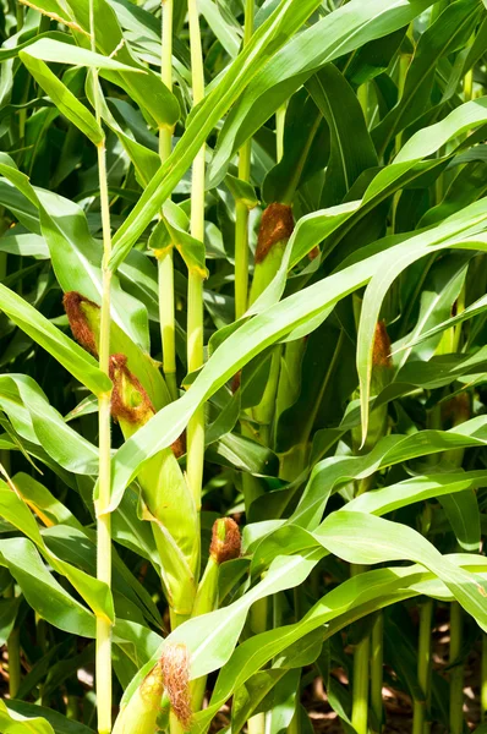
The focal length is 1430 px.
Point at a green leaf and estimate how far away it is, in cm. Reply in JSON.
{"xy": [342, 133], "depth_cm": 183.5}
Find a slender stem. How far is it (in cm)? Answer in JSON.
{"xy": [360, 678], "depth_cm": 206.4}
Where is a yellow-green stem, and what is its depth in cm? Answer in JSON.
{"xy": [377, 669], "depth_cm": 218.4}
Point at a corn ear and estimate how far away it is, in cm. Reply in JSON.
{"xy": [118, 345], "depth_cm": 175.2}
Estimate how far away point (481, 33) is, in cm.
184.2
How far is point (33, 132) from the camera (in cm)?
231.9
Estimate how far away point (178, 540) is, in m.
1.750
